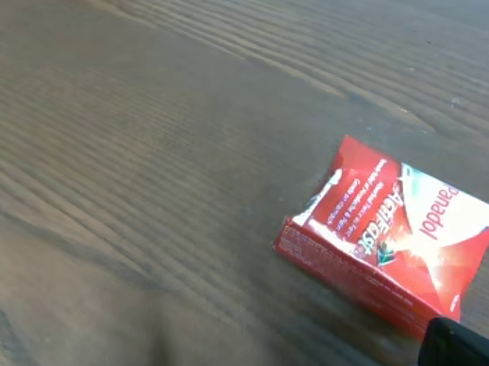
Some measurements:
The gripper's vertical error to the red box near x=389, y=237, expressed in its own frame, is 4 centimetres down.
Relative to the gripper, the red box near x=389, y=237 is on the right.
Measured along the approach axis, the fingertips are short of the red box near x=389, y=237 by 10 centimetres.
